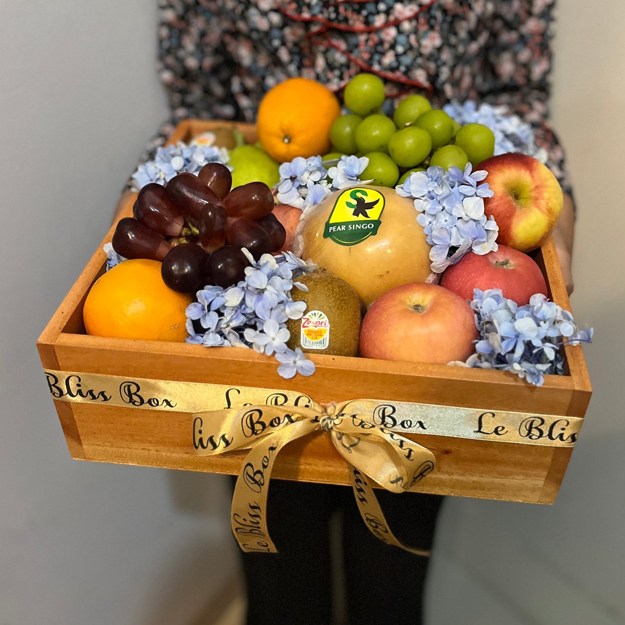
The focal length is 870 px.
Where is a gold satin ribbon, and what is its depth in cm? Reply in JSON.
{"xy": [303, 418], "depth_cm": 56.2}
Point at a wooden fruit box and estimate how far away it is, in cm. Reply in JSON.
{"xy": [322, 386], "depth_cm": 55.4}
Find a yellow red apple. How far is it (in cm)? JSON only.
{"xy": [418, 326], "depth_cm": 55.1}
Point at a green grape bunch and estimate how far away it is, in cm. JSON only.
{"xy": [404, 134], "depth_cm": 64.8}
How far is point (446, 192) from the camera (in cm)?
61.5
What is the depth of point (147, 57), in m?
0.842
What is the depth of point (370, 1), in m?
0.735
